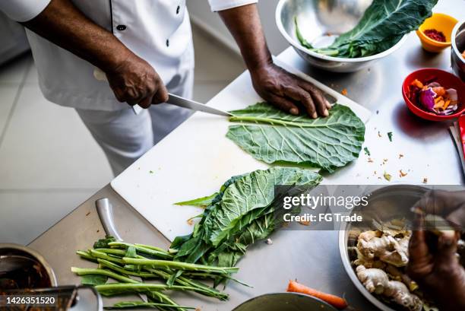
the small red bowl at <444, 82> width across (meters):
0.13
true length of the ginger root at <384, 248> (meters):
0.08
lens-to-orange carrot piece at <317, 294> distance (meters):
1.12
